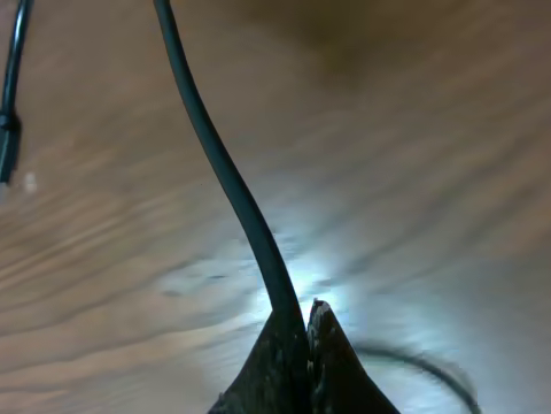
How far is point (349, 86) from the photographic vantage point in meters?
0.156

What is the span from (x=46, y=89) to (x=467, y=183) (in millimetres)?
198

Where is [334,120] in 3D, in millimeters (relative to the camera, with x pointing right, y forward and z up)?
(26, 161, 38)

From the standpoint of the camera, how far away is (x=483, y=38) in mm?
142

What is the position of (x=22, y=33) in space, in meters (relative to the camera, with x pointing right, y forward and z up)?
(-0.113, 0.170, 0.078)

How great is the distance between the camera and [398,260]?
178 millimetres

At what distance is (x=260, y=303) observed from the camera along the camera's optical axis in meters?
0.198

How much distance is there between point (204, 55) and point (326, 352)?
0.135m

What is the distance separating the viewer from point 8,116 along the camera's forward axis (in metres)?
0.183

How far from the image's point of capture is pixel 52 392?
0.245 meters

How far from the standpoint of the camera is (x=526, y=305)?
175mm

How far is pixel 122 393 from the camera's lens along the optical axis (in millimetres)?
236

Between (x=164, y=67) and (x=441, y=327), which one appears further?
(x=441, y=327)

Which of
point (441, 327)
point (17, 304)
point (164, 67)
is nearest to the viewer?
point (164, 67)

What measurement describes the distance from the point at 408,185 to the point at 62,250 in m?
0.183

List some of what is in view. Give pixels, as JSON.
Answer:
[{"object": "cord", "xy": [219, 162]}]

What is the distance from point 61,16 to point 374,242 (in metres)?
0.173

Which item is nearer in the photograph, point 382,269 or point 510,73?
point 510,73
